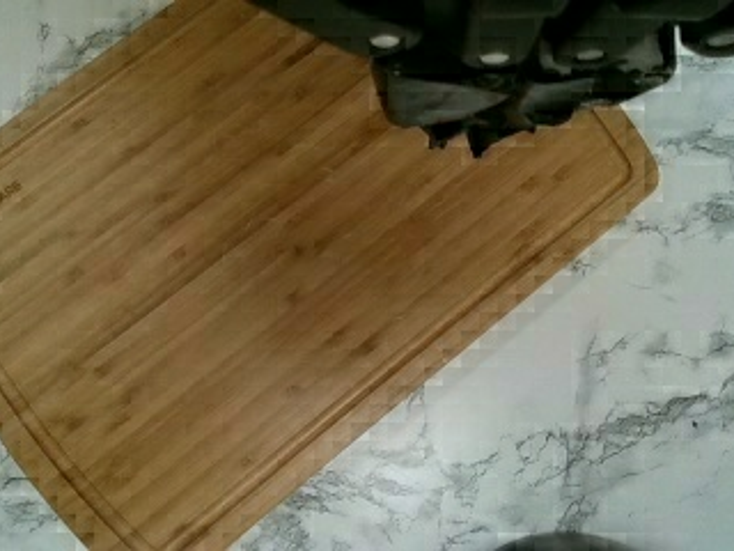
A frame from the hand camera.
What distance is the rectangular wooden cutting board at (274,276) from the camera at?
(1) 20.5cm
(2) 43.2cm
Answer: 2
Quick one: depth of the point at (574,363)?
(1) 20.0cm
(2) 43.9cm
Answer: 2
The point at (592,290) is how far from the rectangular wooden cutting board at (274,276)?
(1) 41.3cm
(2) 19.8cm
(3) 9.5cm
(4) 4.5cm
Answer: 2
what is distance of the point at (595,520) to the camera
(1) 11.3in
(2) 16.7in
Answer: 2
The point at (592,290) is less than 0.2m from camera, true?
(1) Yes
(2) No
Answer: 2
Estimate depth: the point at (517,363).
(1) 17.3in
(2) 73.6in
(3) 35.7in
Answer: 1
